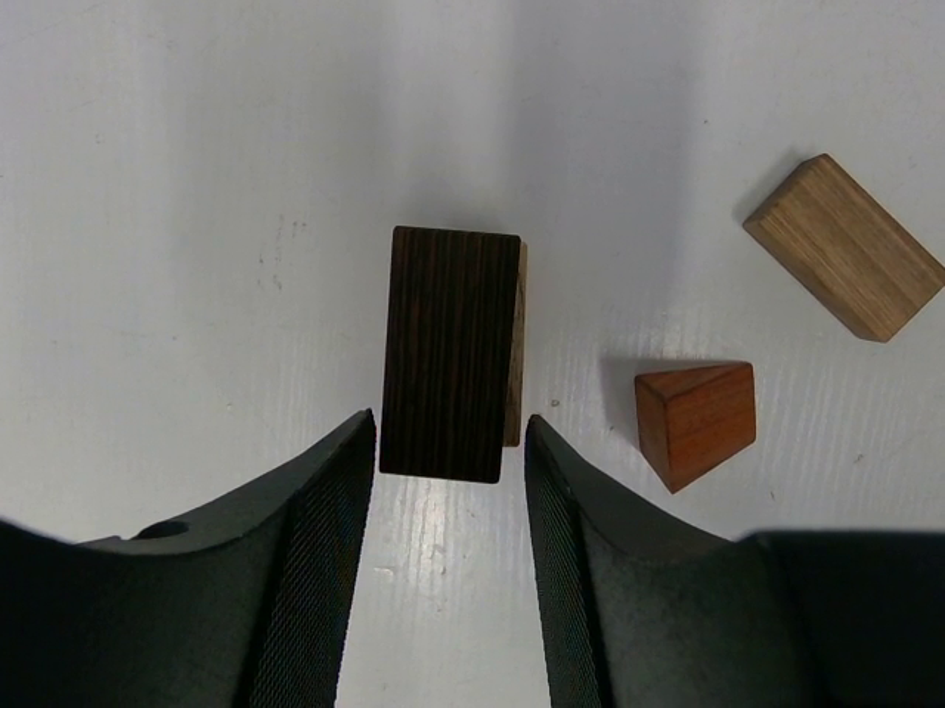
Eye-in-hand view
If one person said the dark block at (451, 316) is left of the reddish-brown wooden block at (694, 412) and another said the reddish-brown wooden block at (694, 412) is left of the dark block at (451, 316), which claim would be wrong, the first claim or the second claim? The second claim
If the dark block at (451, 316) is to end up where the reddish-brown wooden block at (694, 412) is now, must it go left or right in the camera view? Right
